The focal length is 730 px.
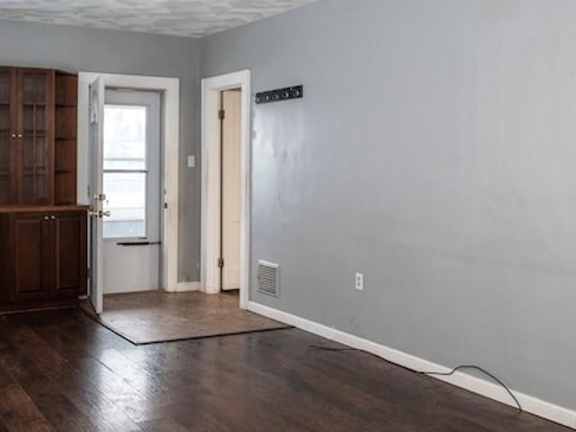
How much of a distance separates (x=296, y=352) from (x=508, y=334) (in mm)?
1506

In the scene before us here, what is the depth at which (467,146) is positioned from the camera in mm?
4220

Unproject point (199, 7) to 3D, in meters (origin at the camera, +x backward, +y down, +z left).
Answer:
(-5.68, -1.63, 0.70)

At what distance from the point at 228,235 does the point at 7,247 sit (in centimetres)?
212

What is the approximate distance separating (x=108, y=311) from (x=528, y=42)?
3978mm

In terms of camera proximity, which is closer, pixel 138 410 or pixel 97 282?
pixel 138 410

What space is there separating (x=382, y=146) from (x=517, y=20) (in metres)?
1.23

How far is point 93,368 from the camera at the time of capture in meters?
4.44

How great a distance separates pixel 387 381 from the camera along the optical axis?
4.34 metres

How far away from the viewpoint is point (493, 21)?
4054 mm

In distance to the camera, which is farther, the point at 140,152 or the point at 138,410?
the point at 140,152

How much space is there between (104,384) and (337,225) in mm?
2016

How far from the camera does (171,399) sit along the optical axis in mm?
3892

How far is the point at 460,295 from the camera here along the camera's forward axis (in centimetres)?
430

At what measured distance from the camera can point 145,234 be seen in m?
7.22

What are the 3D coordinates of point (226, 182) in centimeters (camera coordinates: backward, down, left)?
(-712, -33, 60)

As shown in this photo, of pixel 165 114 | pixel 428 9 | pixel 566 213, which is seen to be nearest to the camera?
pixel 566 213

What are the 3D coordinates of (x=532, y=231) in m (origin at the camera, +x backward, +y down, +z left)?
(-3.86, 0.08, -1.26)

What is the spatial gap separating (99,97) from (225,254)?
207cm

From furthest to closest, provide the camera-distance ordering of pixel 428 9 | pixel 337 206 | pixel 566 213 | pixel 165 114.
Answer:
pixel 165 114 > pixel 337 206 > pixel 428 9 > pixel 566 213

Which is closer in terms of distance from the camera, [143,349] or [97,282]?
[143,349]

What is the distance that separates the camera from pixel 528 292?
390 cm

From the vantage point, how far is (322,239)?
545 centimetres
